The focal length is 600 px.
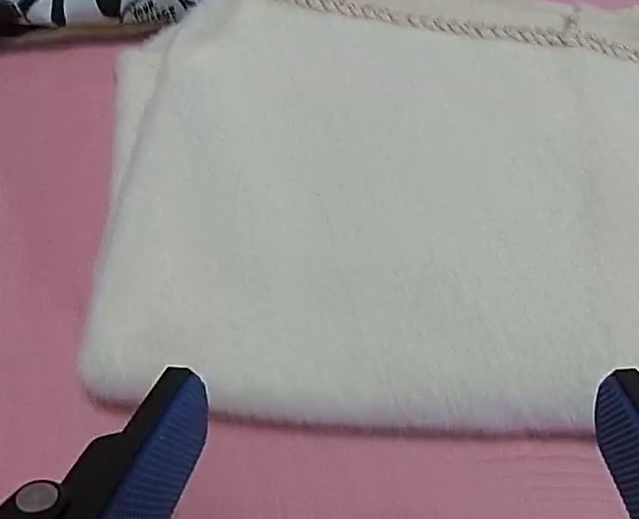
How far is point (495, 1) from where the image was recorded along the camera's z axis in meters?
0.407

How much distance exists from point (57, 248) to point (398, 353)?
0.206 meters

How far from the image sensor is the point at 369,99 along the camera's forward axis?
0.362 m

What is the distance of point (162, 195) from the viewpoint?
33.3 centimetres

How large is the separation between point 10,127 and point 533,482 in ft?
1.289

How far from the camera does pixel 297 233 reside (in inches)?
12.87

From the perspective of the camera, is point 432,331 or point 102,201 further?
point 102,201

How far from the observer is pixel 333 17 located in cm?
38.3

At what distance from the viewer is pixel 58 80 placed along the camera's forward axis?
387mm

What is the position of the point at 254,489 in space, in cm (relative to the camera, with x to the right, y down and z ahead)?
(-3.3, 11.1, 27.6)

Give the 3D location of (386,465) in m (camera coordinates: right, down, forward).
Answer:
(0.031, 0.101, 0.280)

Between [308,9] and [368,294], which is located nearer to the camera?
[368,294]

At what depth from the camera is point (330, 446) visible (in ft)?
0.932

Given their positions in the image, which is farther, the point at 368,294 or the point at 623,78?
the point at 623,78

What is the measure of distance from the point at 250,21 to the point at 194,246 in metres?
0.155

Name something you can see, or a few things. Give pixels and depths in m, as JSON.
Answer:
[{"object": "cream sweater", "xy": [496, 234], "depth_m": 0.327}]

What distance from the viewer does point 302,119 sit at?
1.163 feet

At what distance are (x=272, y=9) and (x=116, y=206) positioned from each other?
165 mm
